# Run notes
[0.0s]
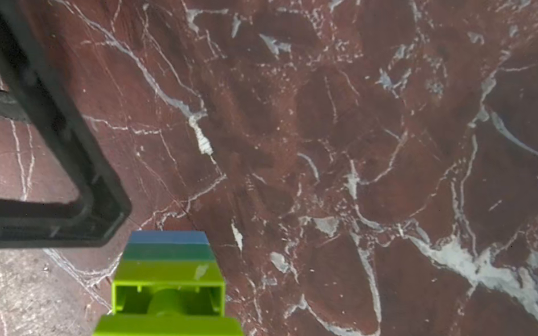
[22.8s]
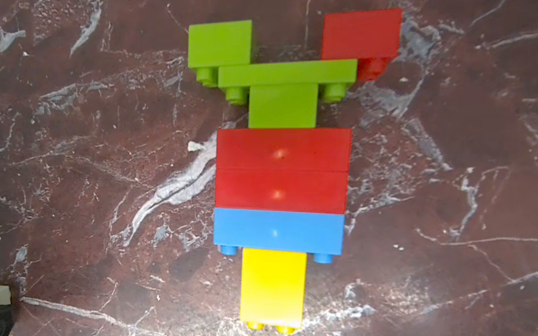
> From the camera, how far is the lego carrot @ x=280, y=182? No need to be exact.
0.20 meters
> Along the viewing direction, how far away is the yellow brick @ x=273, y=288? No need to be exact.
0.20 meters
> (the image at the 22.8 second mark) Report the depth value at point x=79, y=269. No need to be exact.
0.24 meters
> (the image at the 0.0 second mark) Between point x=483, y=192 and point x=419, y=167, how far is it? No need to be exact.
0.04 meters
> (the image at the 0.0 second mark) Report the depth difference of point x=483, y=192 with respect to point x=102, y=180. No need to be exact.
0.17 meters
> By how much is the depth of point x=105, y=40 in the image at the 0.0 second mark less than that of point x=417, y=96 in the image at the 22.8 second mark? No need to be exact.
0.05 meters
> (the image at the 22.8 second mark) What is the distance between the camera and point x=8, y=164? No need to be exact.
0.24 meters
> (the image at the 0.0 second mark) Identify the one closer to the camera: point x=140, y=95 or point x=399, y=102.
point x=140, y=95
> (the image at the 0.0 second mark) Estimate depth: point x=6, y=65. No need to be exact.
0.06 meters
